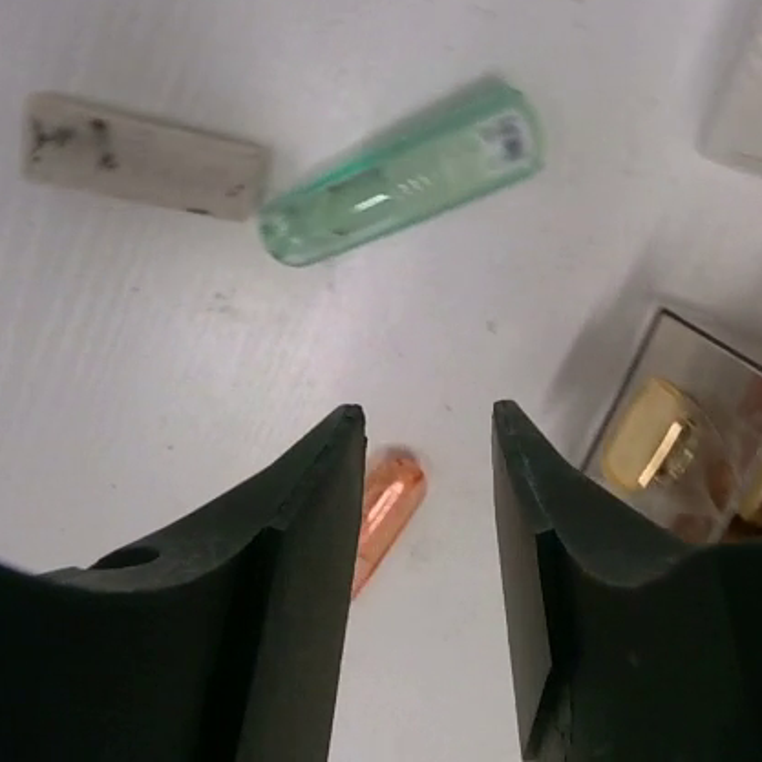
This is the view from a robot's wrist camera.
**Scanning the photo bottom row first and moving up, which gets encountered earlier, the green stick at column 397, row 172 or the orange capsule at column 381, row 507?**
the orange capsule

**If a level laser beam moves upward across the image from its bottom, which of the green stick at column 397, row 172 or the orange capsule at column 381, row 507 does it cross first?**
the orange capsule

